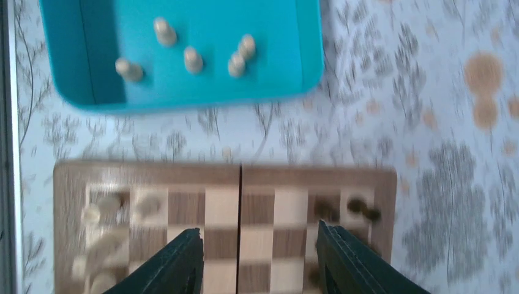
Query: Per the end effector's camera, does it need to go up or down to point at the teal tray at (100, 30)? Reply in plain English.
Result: Shift up, then it points at the teal tray at (100, 30).
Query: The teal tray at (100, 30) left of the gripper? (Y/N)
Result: Y
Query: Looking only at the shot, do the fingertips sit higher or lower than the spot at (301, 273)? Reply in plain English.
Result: The fingertips are higher in the shot.
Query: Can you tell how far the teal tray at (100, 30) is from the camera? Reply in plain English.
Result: It's 0.219 metres away.
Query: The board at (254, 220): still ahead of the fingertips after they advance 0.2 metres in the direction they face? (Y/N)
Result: N
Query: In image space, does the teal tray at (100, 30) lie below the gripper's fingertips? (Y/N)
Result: N.
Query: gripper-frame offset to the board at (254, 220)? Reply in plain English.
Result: In the gripper's own frame, the offset from the fingertips to the board at (254, 220) is 0.010 metres to the left, 0.078 metres down and 0.103 metres forward.
